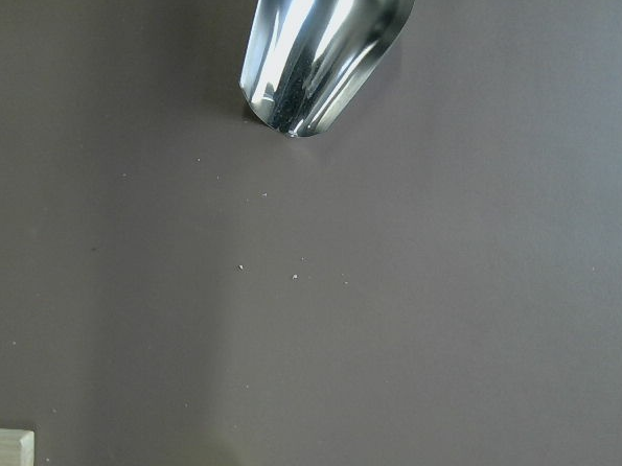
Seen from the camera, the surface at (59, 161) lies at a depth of 35.4 centimeters.
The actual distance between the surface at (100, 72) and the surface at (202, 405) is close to 25.5 centimeters.
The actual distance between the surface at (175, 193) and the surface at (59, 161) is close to 8.7 centimeters.
